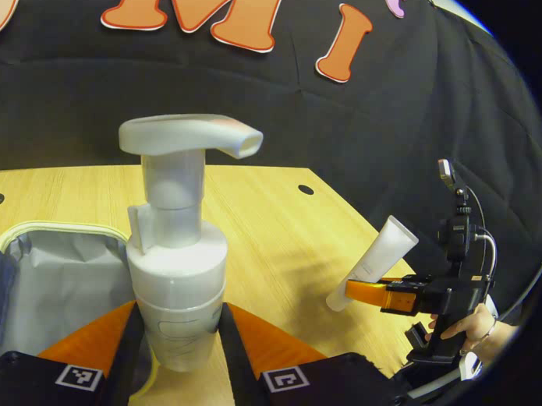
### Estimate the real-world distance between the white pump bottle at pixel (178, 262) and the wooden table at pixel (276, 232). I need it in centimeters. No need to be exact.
around 49 centimetres

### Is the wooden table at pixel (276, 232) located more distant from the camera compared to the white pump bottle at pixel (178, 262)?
yep

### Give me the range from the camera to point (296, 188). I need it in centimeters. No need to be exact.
around 80 centimetres

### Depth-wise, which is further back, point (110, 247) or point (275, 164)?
point (275, 164)

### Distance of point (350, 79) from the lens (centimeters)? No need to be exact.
around 70 centimetres

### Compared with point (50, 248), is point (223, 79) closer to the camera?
nope

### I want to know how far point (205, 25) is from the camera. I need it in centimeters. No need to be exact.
around 37 centimetres

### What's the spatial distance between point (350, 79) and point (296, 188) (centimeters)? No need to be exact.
around 45 centimetres

